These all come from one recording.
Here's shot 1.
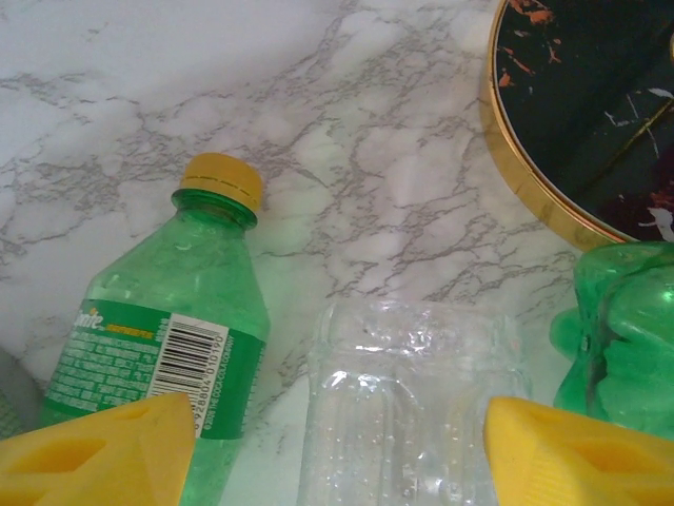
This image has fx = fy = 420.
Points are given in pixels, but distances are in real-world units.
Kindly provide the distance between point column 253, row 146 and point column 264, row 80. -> Roughly 34 millimetres.
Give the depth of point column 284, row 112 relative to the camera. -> Roughly 187 millimetres.
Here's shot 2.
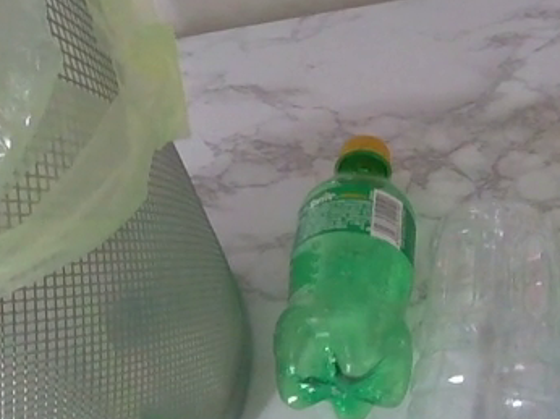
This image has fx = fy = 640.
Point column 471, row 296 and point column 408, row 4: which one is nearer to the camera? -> Point column 471, row 296.
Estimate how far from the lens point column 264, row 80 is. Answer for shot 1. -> Roughly 193 millimetres.
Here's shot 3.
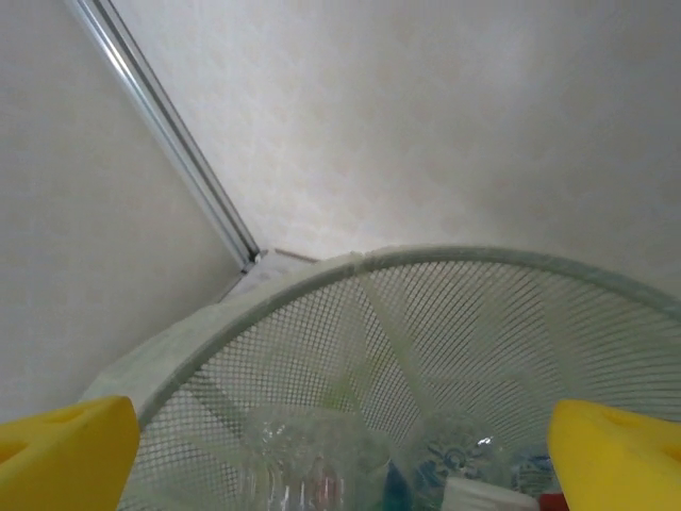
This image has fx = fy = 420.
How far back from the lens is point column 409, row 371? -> Roughly 250 millimetres.
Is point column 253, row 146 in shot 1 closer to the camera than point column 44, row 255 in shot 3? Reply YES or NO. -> YES.
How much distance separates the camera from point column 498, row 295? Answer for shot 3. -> Roughly 200 millimetres.
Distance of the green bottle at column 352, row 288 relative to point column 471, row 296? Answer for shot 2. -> Roughly 52 millimetres.
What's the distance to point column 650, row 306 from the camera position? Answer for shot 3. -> Roughly 152 millimetres.
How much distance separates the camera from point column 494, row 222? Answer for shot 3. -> Roughly 424 millimetres.
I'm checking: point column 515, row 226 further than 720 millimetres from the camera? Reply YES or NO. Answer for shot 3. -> NO.
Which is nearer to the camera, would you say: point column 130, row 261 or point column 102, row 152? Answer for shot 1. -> Point column 130, row 261.
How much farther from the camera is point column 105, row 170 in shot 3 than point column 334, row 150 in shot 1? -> 423 millimetres.
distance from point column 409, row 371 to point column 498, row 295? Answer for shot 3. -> Roughly 79 millimetres.
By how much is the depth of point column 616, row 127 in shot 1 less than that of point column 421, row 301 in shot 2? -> 191 millimetres.
